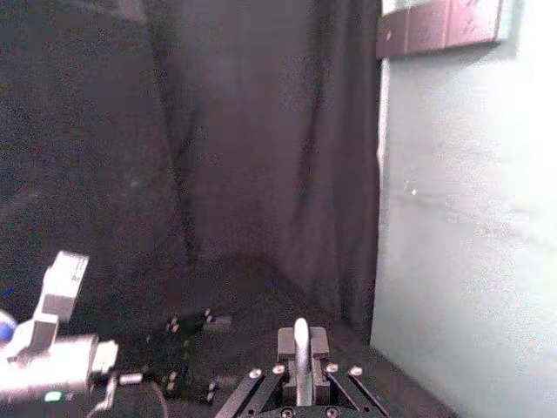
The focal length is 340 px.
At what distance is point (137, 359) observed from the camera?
37.1 cm

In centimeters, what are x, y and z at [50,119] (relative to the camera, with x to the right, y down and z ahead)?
(-42.2, -16.7, 63.1)

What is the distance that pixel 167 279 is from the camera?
0.779m

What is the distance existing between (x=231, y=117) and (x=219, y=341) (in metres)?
0.464

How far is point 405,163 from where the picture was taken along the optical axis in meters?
0.782

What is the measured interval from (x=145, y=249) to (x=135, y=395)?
0.372 m

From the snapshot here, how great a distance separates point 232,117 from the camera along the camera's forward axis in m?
0.758

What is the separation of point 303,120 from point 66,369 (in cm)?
64.0

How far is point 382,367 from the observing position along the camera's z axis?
0.511 metres

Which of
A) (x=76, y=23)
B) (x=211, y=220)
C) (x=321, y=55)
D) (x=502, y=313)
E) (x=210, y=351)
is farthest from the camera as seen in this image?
(x=211, y=220)

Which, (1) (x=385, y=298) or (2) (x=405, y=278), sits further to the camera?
(1) (x=385, y=298)

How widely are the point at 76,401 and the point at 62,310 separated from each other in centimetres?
26.9

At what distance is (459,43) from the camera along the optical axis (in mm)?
595

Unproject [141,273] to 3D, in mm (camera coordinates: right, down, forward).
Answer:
(-318, 150, 794)

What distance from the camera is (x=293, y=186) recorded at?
84.2 cm

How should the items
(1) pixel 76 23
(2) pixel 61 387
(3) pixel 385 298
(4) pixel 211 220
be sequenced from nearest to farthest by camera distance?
(2) pixel 61 387 → (1) pixel 76 23 → (4) pixel 211 220 → (3) pixel 385 298

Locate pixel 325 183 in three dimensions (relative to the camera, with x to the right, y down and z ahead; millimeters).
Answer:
(115, -65, 844)

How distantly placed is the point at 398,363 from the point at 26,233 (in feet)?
3.041

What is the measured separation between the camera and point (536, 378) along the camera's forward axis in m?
0.622

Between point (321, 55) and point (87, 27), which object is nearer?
point (87, 27)

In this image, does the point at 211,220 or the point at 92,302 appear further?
the point at 211,220

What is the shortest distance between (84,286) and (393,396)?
2.136 ft

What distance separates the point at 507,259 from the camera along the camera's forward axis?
627 millimetres
